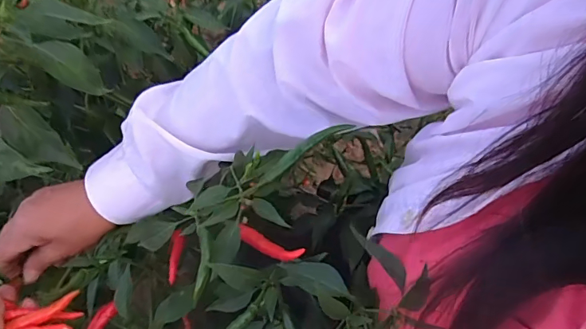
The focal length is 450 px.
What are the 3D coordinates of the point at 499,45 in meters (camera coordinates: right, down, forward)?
(0.097, -0.056, 0.214)

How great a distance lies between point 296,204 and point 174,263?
6.04 inches

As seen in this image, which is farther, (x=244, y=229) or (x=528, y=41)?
(x=244, y=229)

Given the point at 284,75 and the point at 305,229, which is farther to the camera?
the point at 305,229

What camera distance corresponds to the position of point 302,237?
456 millimetres

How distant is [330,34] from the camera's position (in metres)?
0.286

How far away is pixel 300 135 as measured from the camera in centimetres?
34.8

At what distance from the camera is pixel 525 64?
20.0 centimetres

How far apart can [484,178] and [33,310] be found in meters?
0.326

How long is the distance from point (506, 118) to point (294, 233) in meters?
0.284

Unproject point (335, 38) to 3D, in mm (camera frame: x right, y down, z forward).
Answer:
(27, -80, 284)

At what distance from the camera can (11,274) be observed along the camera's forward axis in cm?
39.7

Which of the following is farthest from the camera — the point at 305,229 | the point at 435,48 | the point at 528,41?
the point at 305,229

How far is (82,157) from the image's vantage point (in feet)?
2.329

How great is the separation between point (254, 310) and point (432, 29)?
0.219 meters

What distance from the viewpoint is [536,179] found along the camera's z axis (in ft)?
0.611

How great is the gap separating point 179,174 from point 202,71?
0.296 feet

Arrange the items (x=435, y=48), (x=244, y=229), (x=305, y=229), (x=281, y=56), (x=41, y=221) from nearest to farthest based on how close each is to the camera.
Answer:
(x=435, y=48)
(x=281, y=56)
(x=244, y=229)
(x=41, y=221)
(x=305, y=229)

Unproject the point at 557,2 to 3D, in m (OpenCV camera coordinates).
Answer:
(0.108, -0.066, 0.185)

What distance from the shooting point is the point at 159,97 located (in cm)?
39.7

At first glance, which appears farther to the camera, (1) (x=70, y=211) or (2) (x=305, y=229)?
(2) (x=305, y=229)

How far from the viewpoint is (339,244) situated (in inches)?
16.12
